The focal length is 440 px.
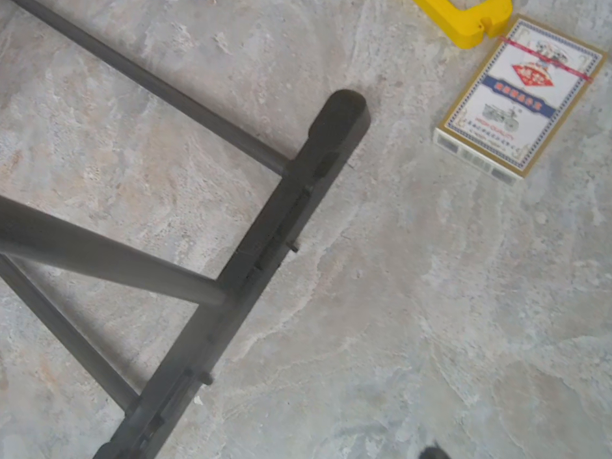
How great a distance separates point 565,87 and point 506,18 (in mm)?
60

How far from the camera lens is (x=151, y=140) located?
1.154ft

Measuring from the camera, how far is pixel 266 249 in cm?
29.5

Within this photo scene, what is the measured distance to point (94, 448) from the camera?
1.022 feet

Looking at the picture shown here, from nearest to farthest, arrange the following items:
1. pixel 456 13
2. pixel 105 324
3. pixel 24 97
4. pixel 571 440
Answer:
pixel 571 440 → pixel 456 13 → pixel 105 324 → pixel 24 97

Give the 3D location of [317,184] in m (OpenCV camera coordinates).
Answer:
(0.006, -0.028, 0.295)

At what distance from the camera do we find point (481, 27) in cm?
29.8

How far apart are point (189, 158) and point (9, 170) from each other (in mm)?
180

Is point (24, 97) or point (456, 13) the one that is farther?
point (24, 97)

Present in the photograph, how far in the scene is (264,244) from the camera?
0.958 ft

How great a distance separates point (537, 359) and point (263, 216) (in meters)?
0.186

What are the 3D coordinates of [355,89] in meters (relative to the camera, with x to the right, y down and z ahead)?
(0.035, -0.096, 0.324)

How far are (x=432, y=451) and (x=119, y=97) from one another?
364mm

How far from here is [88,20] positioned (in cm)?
39.4

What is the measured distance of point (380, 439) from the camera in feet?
0.905

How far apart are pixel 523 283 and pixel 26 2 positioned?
0.490m

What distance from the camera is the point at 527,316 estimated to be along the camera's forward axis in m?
0.273

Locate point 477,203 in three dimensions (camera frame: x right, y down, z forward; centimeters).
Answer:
(11.0, -1.6, 29.2)

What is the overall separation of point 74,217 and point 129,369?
0.129 metres

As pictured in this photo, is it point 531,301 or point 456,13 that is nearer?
point 531,301

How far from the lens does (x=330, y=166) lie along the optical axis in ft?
0.972

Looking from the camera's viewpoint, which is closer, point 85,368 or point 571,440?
point 571,440

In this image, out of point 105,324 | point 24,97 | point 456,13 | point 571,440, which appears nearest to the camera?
point 571,440
